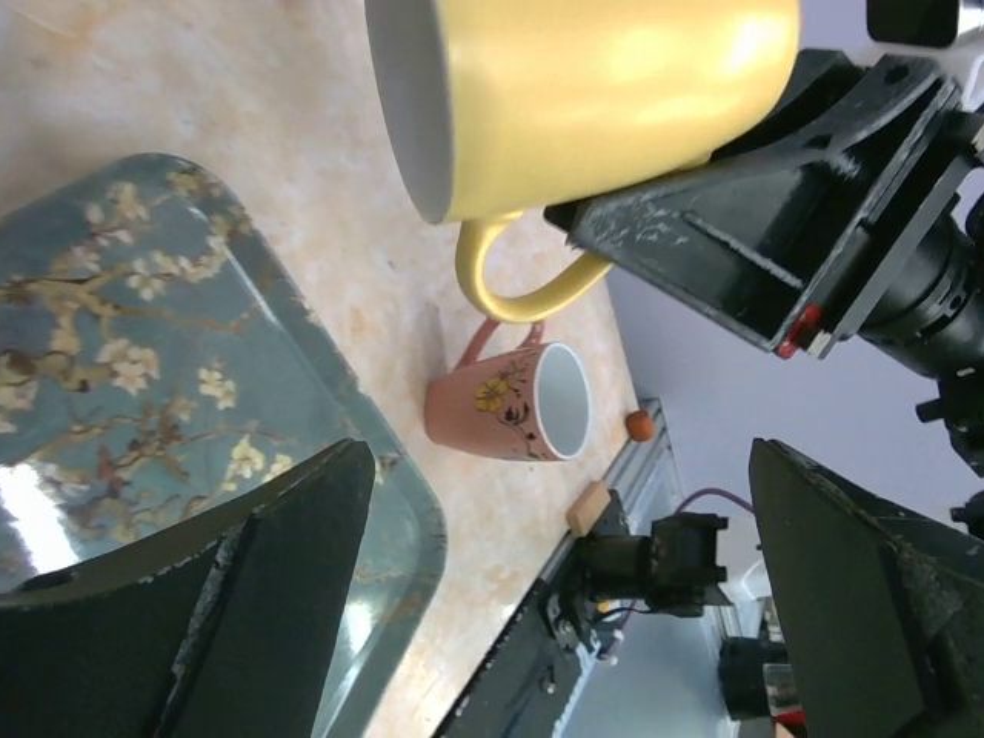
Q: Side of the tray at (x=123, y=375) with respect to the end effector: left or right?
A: Left.
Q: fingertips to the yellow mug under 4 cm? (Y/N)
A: N.
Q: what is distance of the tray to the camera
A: Roughly 29.4 cm.
